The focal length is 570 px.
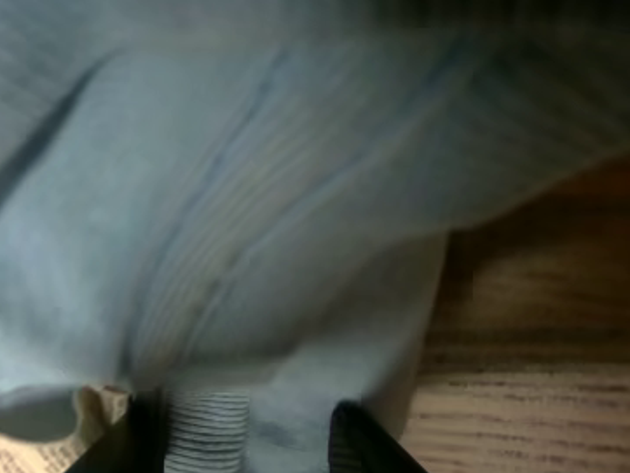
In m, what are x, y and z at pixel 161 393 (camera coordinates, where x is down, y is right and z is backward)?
(0.029, -0.028, -0.102)

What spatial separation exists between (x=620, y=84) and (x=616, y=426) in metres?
0.06

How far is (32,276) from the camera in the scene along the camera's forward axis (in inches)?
3.86

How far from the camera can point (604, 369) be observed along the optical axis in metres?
0.09

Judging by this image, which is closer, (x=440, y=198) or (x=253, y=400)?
(x=440, y=198)

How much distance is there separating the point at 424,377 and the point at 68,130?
0.234ft

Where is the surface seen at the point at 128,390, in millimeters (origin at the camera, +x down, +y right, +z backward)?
(29, -35, -103)

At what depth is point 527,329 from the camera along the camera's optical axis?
0.287 ft

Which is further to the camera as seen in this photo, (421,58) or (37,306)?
(37,306)

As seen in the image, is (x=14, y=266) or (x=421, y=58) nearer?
(x=421, y=58)

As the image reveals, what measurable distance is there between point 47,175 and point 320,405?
0.06 meters

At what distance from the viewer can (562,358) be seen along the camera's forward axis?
0.09 meters

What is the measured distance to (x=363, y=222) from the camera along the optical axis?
0.08m

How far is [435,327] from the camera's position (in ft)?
0.30

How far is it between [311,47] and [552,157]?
3.2 cm

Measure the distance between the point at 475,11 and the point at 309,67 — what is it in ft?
0.07

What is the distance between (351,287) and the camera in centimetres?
8.8

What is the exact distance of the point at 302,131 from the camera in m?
0.07

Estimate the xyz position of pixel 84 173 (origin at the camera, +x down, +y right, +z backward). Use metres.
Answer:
(-0.010, -0.037, -0.086)

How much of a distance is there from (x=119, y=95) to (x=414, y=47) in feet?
0.14

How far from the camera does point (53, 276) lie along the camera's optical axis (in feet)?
0.32
